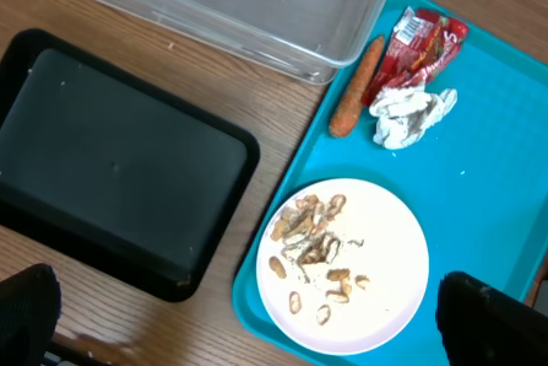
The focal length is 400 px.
1. left or right: which way should the red wrapper @ column 424, row 47 move to be centred horizontally in the shot?
A: left
B: right
A
2. Which direction in the image should the plate @ column 375, row 220 move to be in line with the gripper? Pick right or left.
A: left
B: right
A
3. Assuming the plate @ column 375, row 220 stays put, should the red wrapper @ column 424, row 47 be carried down or up in the picture to reach it?
A: up
B: down
B
